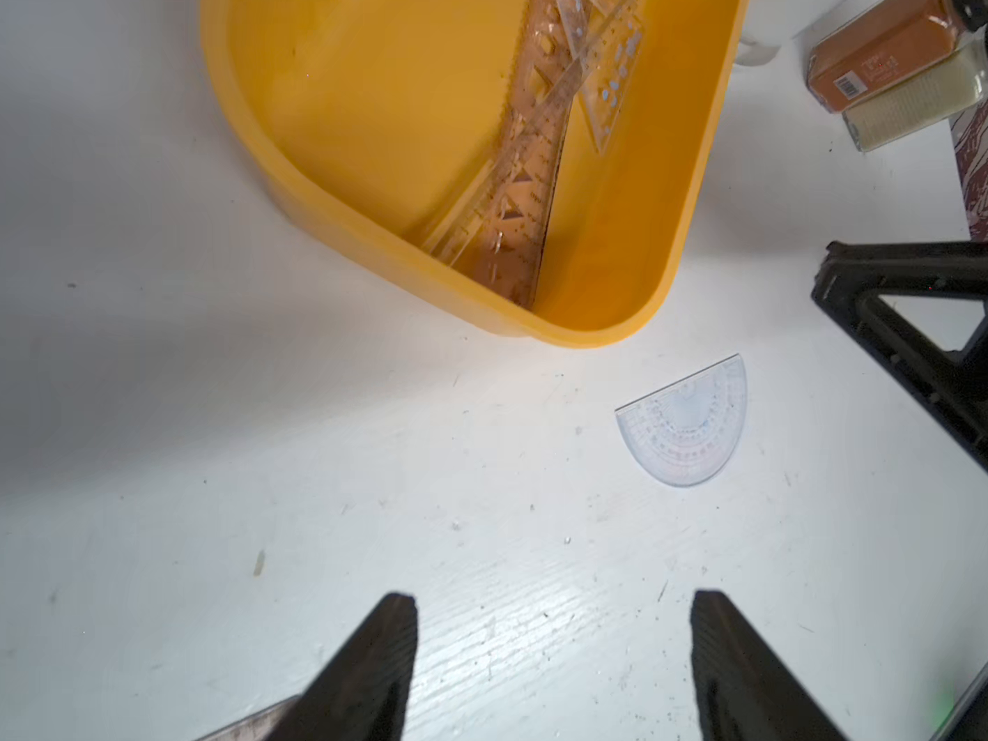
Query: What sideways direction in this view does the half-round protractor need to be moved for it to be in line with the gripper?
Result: left
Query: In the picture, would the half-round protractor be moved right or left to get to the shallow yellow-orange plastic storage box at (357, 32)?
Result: left
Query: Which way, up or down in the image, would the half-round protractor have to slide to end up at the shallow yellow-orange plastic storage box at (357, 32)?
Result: up
